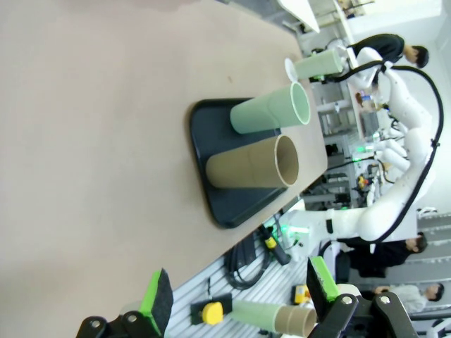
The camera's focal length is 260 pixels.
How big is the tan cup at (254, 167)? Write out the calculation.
Actual size ~ 16.9 cm
Opposite edges: (208, 179), (297, 157)
Apparent size = sqrt((297 - 208)**2 + (179 - 157)**2) = 92 px
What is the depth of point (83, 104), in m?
0.316
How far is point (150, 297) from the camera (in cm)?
10.2
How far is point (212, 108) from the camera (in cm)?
52.3
